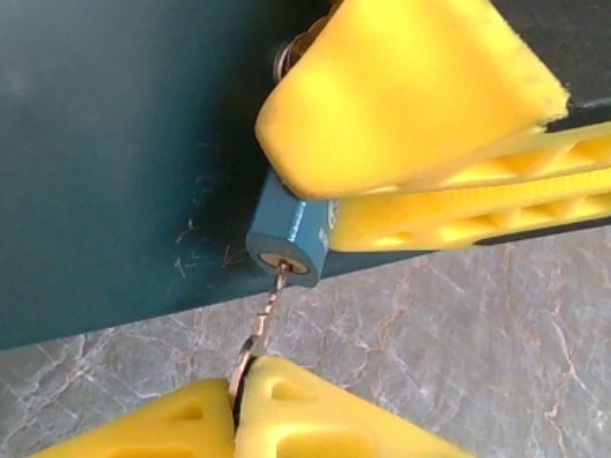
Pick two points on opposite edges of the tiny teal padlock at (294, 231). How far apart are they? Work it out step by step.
Actual size: about 1.2 cm
Endpoints: (252, 217), (327, 243)
Size in pixels = sqrt((327 - 252)^2 + (243 - 217)^2) = 79 px
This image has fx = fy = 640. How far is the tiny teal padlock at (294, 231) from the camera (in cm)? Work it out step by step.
Depth = focal length * actual size / size in pixels = 640 * 1.2 / 79 = 9.7 cm
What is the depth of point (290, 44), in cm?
10.3
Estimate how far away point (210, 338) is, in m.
0.222
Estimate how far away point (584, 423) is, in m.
0.305
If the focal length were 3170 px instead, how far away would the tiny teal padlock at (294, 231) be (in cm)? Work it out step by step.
Depth = focal length * actual size / size in pixels = 3170 * 1.2 / 79 = 48.2 cm
